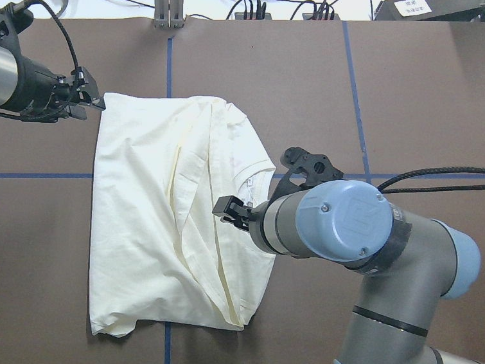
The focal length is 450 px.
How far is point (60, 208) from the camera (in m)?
0.872
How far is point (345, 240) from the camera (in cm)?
40.7
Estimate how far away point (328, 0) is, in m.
1.161
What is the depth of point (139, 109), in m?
0.927
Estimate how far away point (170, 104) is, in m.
0.926
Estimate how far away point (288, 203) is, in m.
0.496
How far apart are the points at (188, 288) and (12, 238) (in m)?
0.349
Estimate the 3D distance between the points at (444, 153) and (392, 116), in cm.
12.7
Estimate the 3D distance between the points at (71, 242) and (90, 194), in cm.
10.3
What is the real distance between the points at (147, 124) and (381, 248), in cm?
59.9
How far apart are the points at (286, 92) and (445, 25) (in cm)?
42.7
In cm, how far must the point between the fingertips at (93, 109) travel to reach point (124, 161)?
16.7
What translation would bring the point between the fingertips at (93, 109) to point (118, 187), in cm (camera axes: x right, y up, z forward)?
2.5, -11.9, 12.1
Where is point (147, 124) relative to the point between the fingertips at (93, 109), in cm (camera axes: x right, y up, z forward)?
7.8, 1.3, 16.3
